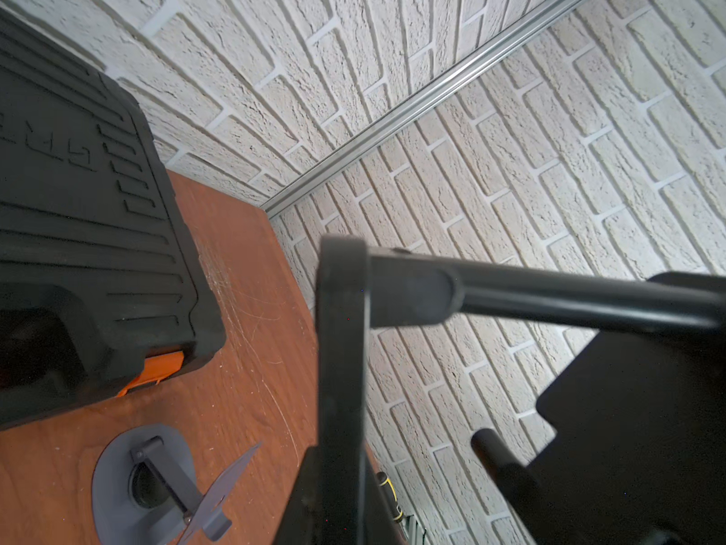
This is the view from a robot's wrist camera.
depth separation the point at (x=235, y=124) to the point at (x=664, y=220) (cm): 10.4
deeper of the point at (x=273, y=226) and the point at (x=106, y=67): point at (x=273, y=226)
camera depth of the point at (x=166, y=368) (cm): 21.2
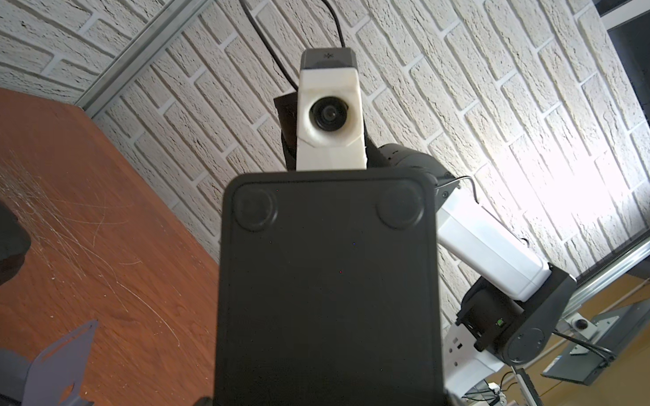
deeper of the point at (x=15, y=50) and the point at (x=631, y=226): point at (x=631, y=226)
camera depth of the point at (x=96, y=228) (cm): 42.3
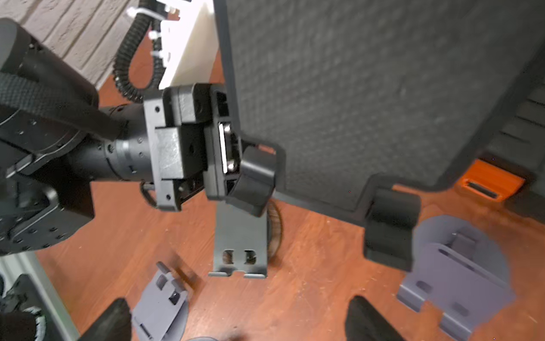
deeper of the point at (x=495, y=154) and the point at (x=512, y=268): point at (x=512, y=268)
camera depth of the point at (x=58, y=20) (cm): 52.5
